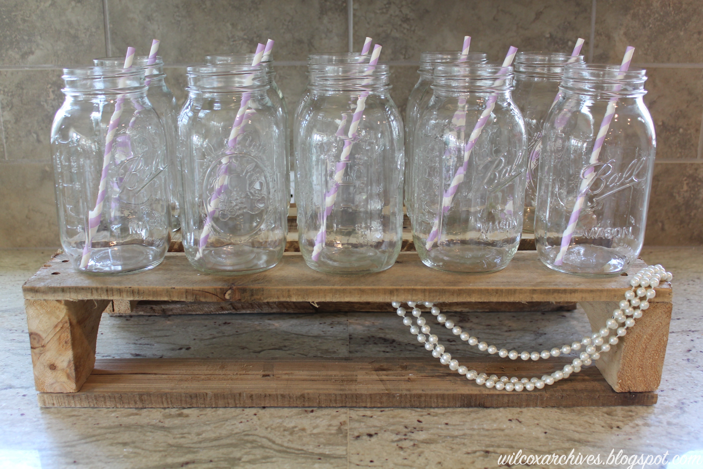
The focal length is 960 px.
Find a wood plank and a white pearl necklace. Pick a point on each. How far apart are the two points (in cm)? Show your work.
Wood plank: at (337, 285), depth ~ 77.2 cm
White pearl necklace: at (583, 359), depth ~ 79.7 cm
Gap across the image ~ 21.4 cm
Depth gap = 79.7 - 77.2 = 2.5 cm
Total distance = sqrt(gap across the image**2 + depth gap**2) = sqrt(21.4**2 + 2.5**2) = 21.5 cm
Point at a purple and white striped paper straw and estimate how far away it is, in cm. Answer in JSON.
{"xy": [105, 167], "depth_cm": 77.1}
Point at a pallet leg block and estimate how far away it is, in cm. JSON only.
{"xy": [62, 342], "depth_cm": 77.5}
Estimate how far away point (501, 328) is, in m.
0.945
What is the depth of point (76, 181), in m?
0.795
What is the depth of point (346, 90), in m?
0.765
